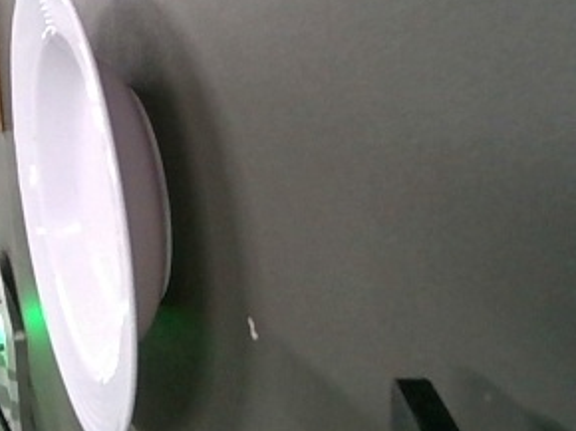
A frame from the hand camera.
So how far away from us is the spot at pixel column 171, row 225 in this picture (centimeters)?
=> approximately 32 cm
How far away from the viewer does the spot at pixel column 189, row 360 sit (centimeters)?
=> approximately 32 cm
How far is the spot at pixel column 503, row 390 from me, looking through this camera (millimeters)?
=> approximately 161 mm
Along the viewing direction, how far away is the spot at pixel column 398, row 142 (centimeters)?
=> approximately 18 cm
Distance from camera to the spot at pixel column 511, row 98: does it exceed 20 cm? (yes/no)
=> no
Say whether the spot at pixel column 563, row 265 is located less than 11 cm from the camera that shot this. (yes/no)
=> no
